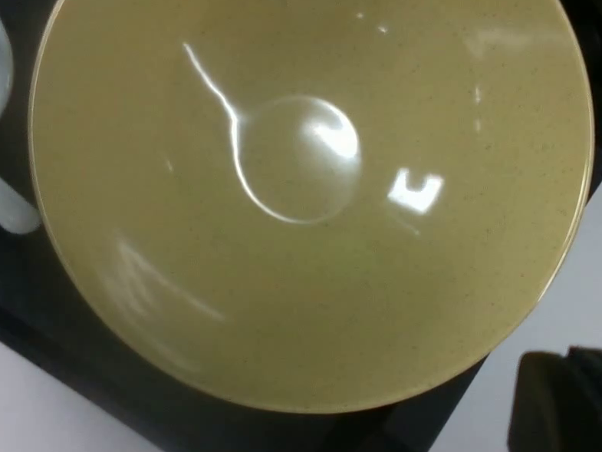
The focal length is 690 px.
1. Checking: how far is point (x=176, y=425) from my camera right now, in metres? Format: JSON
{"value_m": 0.348}
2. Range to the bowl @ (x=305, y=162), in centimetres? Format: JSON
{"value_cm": 35.2}
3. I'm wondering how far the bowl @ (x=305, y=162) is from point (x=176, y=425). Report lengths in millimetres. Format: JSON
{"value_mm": 146}
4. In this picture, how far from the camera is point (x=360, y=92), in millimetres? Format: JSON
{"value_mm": 350}
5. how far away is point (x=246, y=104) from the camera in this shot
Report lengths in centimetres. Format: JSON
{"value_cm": 35.1}
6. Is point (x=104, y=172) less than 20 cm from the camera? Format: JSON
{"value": false}
